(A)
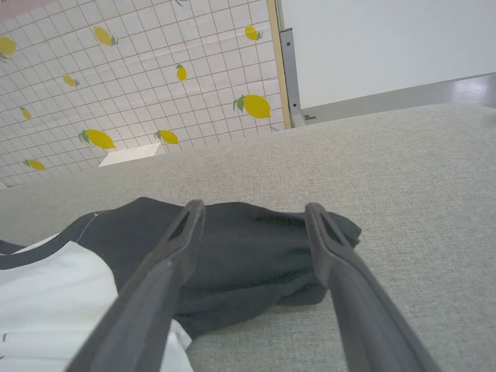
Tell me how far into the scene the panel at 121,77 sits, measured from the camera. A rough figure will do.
The depth is 80 cm.
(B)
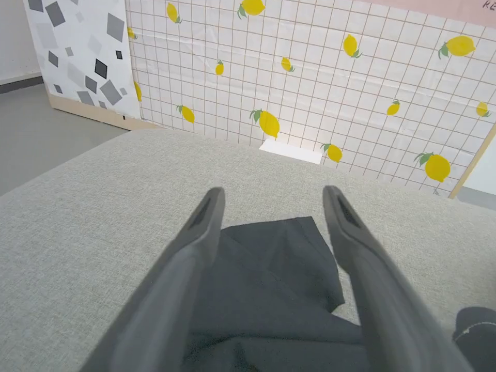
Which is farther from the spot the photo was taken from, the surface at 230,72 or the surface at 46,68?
The surface at 46,68 is farther.
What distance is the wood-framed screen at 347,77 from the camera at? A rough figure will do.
Roughly 77 cm from the viewpoint.
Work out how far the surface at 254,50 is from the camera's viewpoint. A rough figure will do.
The surface at 254,50 sits about 83 cm away.
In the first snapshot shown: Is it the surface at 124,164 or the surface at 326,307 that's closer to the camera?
Going with the surface at 326,307.
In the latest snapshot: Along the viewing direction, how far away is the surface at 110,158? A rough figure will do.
The depth is 38 cm.
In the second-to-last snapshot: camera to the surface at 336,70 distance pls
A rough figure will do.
Looks like 95 cm.
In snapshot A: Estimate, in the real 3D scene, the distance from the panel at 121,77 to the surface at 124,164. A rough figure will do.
Around 55 cm.
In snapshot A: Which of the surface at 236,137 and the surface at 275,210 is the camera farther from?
The surface at 236,137.
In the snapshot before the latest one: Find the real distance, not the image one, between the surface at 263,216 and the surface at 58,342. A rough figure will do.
It comes to 17 cm.
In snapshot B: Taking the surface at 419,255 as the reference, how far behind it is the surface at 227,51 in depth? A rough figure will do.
I'd say 60 cm.
